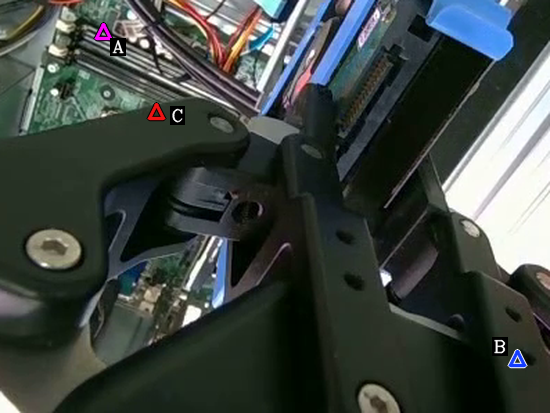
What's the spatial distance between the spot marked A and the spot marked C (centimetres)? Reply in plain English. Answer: A string stretched from the spot marked A to the spot marked C would measure 33.2cm.
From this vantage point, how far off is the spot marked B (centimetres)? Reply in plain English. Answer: Relative to the camera, the spot marked B sits at a depth of 8.3cm.
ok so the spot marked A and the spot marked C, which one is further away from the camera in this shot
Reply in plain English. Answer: Out of the spot marked A and the spot marked C, the one further from the camera is the spot marked A.
